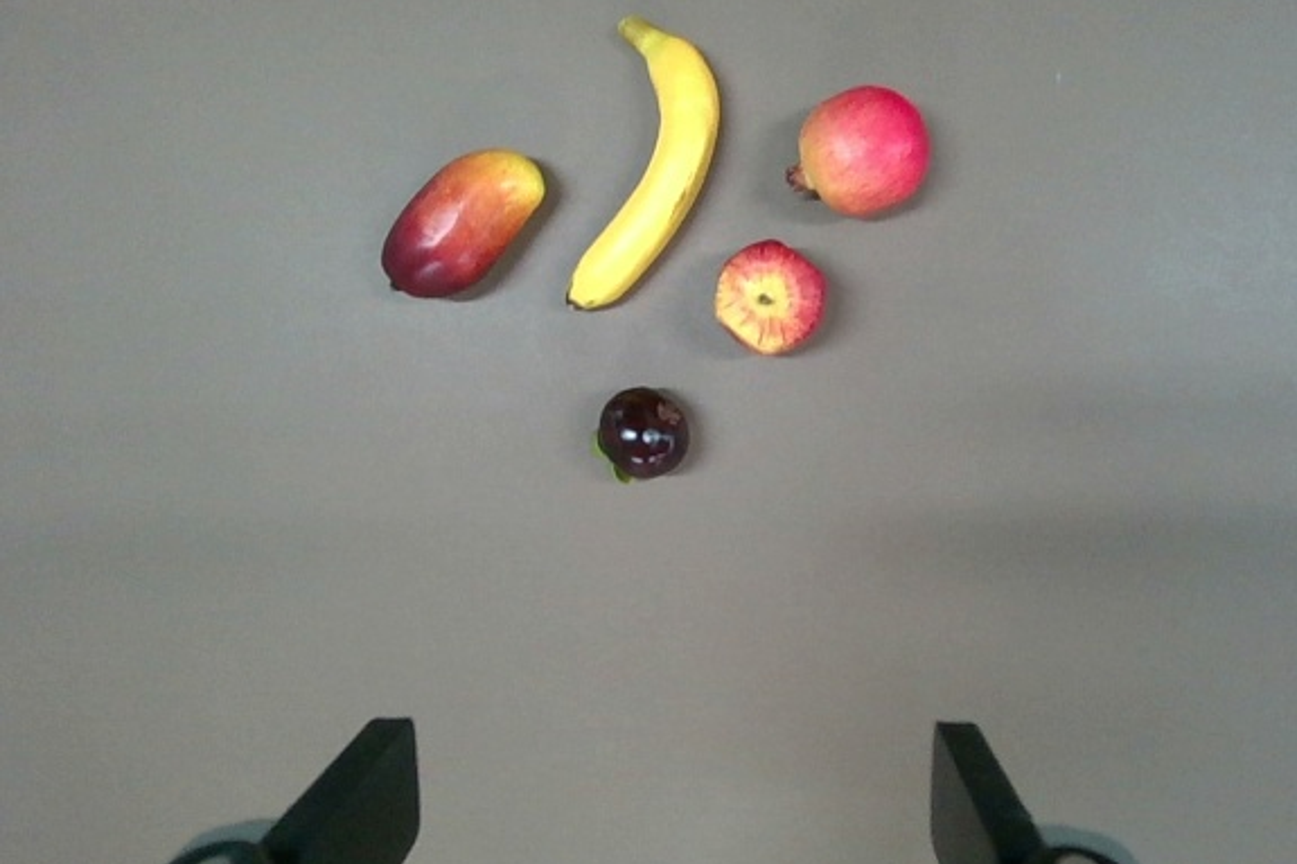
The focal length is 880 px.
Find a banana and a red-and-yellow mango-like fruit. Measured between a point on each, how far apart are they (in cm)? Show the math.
Banana: pixel (643, 224), depth ≈ 55.5 cm
Red-and-yellow mango-like fruit: pixel (463, 217), depth ≈ 55.6 cm
Offset across the image ≈ 11.5 cm
Depth offset = 55.6 - 55.5 = 0.1 cm
Straight-line distance = √(offset across the image² + depth offset²) = √(11.5² + 0.1²) = 11.5 cm
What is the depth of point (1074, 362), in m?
0.58
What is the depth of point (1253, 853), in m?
0.60
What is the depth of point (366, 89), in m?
0.60
